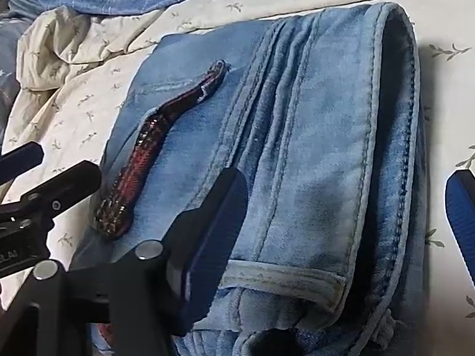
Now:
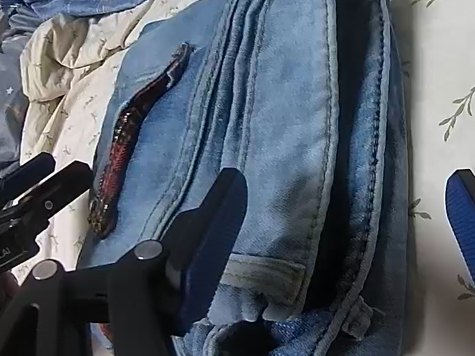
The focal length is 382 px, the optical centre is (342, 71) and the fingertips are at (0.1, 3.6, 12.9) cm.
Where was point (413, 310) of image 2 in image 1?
[425, 327]
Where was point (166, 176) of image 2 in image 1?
[192, 186]
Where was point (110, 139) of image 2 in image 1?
[131, 142]
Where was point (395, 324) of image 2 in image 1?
[412, 337]
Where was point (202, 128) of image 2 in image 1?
[235, 145]
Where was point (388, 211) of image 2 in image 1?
[412, 237]
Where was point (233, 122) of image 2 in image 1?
[270, 143]
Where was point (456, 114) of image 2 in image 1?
[471, 157]
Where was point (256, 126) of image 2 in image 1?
[295, 149]
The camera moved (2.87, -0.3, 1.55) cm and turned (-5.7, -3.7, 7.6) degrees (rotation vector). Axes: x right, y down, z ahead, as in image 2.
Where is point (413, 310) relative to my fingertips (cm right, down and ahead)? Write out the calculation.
Same point in image 1: (425, 327)
Lens distortion: too large to triangulate
Depth by eye ≈ 12.0 cm
Right of the camera ≈ 2.6 cm
Down from the camera ≈ 8.9 cm
Offset = (right, down, depth) - fingertips = (2.6, 8.9, 12.0) - (0.1, 3.6, 12.9) = (2.5, 5.3, -0.9) cm
Between the fingers? no
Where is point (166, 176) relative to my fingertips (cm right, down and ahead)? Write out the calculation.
Same point in image 1: (192, 186)
Lens distortion: too large to triangulate
Depth by eye ≈ 16.1 cm
Right of the camera ≈ -8.3 cm
Down from the camera ≈ 4.9 cm
Offset = (right, down, depth) - fingertips = (-8.3, 4.9, 16.1) - (0.1, 3.6, 12.9) = (-8.4, 1.3, 3.2) cm
Between the fingers? no
